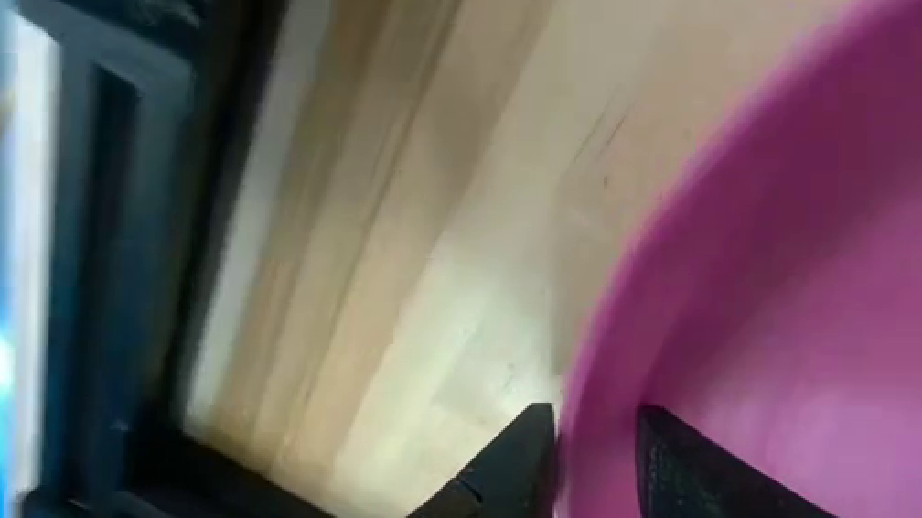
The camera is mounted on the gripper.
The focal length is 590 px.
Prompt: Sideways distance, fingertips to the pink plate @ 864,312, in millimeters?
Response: 44 mm to the right

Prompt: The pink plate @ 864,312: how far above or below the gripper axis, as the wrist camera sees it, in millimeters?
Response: 24 mm up

